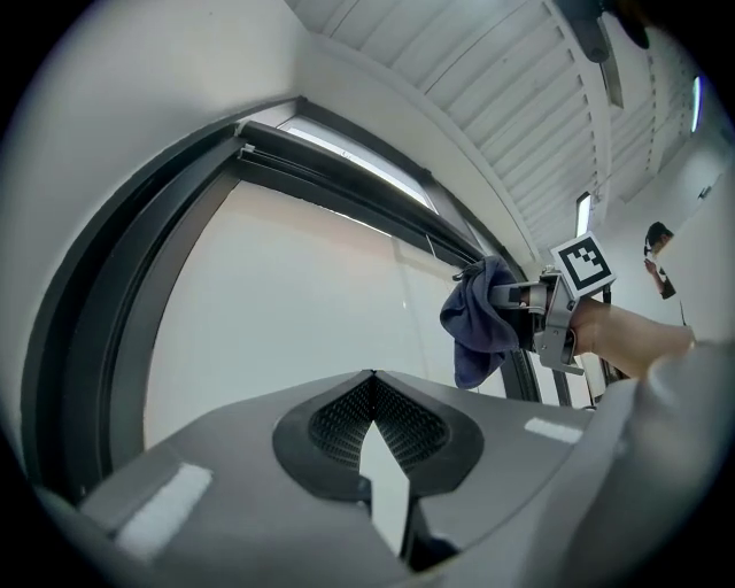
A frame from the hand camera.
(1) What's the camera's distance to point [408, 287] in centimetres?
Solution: Somewhere near 39.0 cm.
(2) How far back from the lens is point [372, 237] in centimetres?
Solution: Looks like 41.1 cm.
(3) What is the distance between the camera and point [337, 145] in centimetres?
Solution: Roughly 79.4 cm from the viewpoint.
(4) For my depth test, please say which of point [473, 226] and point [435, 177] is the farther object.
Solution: Point [473, 226] is more distant.
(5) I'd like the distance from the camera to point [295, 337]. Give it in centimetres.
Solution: The depth is 20.6 cm.
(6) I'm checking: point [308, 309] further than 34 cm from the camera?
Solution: no
